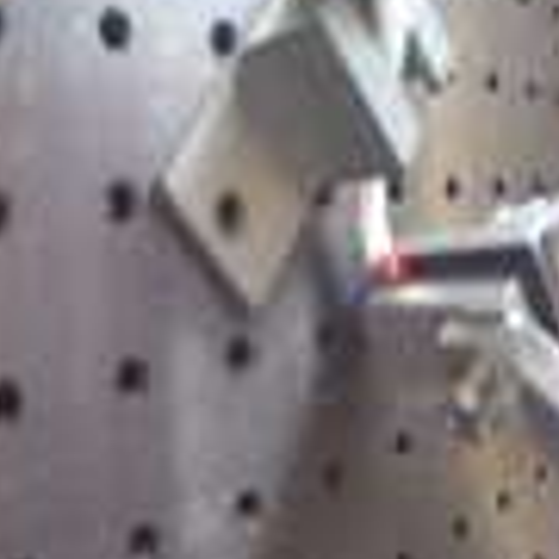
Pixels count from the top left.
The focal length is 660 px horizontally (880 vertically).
The range offset of the spot at pixel x=431, y=3 beyond the fixture @ x=319, y=102 is 2.0 inches.
The spot at pixel x=245, y=102 lies at roughly 5.2 inches from the camera.
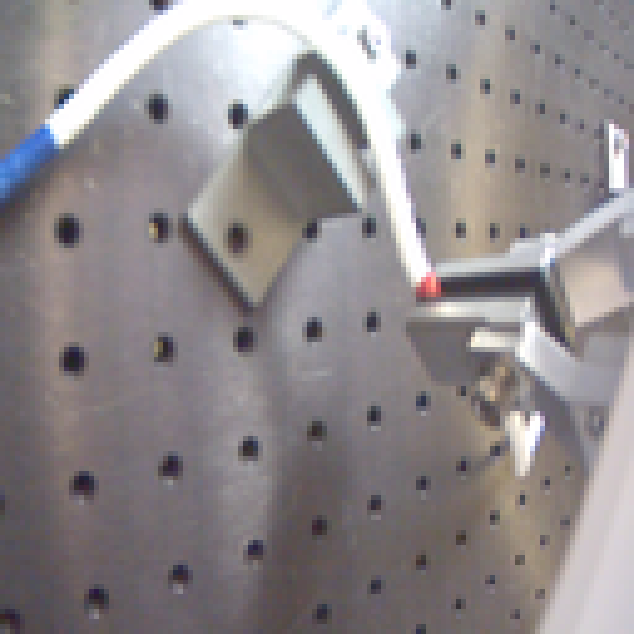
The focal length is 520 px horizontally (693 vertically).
The range offset of the spot at pixel x=359, y=477 beyond the spot at pixel x=180, y=463 is 1.4 inches.
The fixture @ x=279, y=170 lies at roughly 5.9 inches from the camera.
